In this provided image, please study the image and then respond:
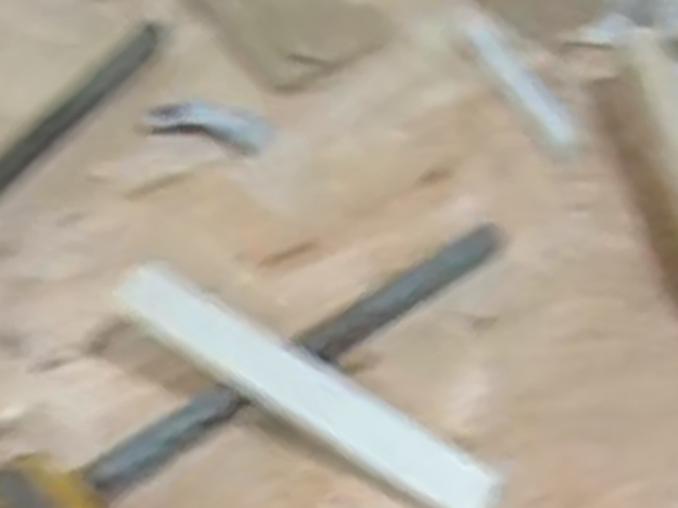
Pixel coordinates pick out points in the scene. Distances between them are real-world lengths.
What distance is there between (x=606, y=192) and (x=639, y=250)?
48 mm

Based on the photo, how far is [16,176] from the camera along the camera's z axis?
0.783 meters

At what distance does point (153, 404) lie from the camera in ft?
2.317

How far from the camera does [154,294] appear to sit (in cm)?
68.8

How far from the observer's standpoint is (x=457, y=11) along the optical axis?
874 mm

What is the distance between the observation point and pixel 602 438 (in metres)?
0.710

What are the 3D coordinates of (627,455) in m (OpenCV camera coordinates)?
(0.160, 0.112, 0.703)

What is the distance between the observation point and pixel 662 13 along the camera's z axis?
0.855m

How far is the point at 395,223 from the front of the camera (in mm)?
783

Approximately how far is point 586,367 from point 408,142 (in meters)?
0.187

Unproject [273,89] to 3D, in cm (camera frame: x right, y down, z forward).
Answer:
(-4.0, -10.4, 83.1)

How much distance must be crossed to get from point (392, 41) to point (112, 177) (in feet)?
0.691

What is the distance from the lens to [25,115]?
81.5 centimetres

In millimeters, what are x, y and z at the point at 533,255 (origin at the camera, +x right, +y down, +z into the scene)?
(117, 1, 770)

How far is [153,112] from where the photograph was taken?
819 mm
